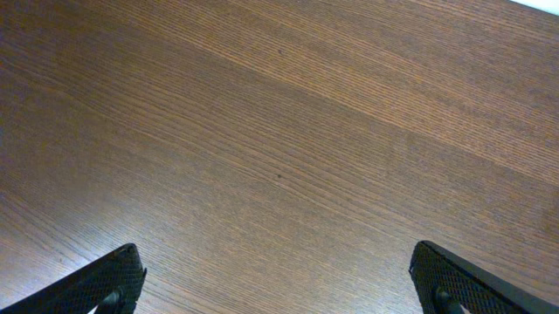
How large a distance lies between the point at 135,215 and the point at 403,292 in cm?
29.4

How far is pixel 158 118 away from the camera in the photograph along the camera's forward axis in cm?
30.8

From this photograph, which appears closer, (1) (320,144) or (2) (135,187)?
(1) (320,144)

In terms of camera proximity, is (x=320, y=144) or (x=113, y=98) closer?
(x=320, y=144)

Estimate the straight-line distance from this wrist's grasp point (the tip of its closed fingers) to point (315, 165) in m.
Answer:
0.202

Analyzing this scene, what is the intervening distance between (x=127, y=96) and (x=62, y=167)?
0.112 m

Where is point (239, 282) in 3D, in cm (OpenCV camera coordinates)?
(-4.3, 13.3, 30.1)

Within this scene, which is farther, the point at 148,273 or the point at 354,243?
the point at 148,273

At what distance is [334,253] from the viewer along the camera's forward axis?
0.954 feet

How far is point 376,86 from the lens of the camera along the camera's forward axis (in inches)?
11.22

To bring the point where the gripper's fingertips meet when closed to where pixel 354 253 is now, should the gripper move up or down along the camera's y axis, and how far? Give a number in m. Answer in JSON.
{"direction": "down", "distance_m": 0.064}

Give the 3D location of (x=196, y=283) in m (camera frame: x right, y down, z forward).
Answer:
(-0.091, 0.136, 0.306)

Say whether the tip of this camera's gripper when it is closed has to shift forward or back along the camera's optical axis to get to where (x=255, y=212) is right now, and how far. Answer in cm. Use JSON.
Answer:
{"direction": "forward", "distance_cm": 20.3}

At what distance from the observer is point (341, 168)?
0.290 m

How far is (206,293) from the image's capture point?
0.305 m

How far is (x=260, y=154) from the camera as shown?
0.976ft

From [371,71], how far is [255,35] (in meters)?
0.126

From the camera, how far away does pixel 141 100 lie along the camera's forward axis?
310 mm

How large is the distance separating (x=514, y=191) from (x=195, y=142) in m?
0.325

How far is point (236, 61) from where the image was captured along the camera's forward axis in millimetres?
299

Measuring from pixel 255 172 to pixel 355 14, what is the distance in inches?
7.53

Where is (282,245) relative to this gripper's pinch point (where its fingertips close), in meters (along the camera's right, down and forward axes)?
(0.003, 0.058, 0.201)

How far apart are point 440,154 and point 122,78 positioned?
0.346 meters

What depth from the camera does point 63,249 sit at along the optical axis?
321mm

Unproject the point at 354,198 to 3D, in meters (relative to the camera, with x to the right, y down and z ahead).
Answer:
(0.075, 0.041, 0.289)
